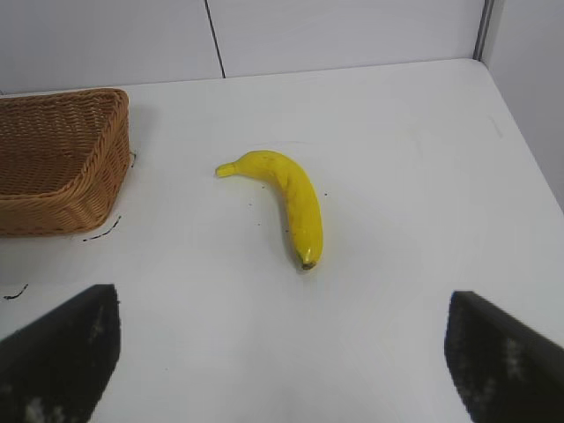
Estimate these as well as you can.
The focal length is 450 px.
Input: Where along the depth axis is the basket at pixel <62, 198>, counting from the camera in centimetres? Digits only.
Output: 42.5
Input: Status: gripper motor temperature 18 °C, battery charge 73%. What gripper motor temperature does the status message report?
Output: The reported gripper motor temperature is 18 °C.
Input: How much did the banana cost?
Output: Can't tell from the photo
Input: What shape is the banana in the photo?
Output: Long and curved
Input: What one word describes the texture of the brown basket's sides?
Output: Woven
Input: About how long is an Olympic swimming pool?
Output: 50 metres
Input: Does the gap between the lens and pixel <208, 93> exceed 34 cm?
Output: yes
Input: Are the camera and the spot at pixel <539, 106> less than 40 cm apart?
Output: no
